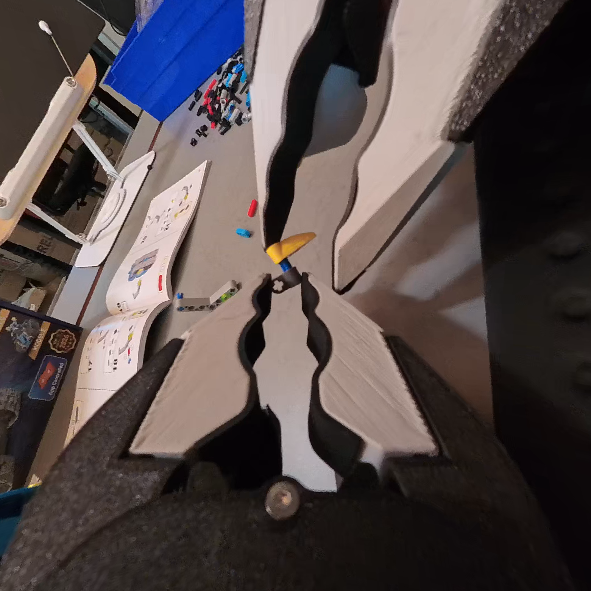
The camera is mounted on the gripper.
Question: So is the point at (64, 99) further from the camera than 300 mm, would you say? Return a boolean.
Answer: True

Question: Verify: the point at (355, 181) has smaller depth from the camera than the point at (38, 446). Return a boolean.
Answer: True

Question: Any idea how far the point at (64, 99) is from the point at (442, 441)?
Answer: Around 560 mm.

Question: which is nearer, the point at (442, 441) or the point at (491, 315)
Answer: The point at (442, 441).

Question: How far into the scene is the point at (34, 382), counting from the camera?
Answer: Around 358 mm.

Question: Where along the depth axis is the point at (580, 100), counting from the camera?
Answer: Around 122 mm.

